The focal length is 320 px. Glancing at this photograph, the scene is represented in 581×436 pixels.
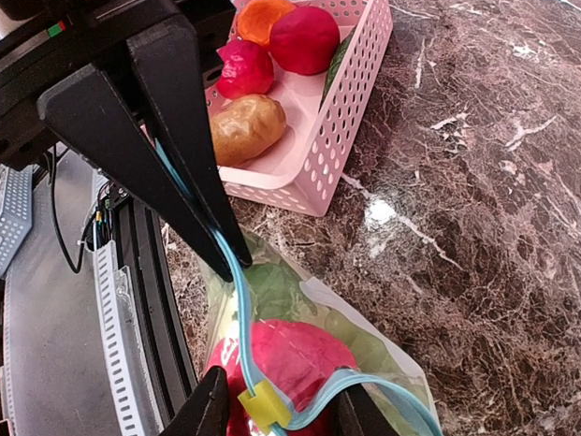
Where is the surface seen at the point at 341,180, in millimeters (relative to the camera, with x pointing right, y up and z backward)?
(46, 34, -284)

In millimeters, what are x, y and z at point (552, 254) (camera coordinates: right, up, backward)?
(198, -27, -186)

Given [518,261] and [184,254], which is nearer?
[518,261]

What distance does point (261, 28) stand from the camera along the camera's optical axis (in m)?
0.348

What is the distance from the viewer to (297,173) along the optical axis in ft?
0.672

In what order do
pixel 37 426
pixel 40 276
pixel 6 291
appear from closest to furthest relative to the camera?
pixel 37 426 < pixel 40 276 < pixel 6 291

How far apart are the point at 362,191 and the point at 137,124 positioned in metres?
0.221

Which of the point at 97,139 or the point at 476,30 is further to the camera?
the point at 476,30

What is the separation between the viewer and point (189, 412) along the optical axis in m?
0.065

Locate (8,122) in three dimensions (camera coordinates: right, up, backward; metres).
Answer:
(-0.075, 0.026, -0.060)

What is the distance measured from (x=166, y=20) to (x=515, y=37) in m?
0.381

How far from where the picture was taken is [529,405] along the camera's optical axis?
0.153 m

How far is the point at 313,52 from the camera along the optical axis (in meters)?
0.310

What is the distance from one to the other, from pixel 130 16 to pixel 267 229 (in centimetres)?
23.6

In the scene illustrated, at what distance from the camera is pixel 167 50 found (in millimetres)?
75

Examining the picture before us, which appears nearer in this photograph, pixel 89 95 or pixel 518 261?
pixel 89 95

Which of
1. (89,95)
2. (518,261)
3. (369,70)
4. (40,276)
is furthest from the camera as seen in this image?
(40,276)

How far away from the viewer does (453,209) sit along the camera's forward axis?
9.17 inches

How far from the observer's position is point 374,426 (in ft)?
0.199

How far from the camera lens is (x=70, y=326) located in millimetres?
357

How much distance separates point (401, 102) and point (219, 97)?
0.736ft

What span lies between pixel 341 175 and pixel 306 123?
3.15 inches

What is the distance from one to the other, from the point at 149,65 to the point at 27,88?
0.113 ft
